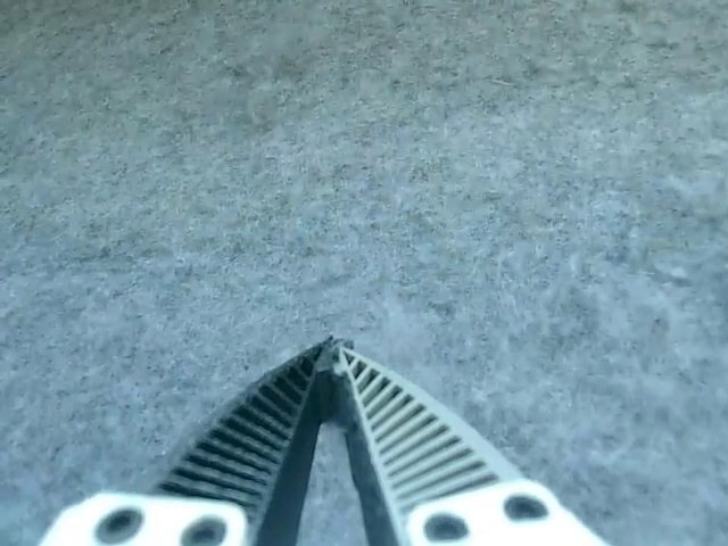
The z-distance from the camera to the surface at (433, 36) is 10.3 inches.
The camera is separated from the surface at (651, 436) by 6.3 inches.
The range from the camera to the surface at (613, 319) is 7.0 inches.
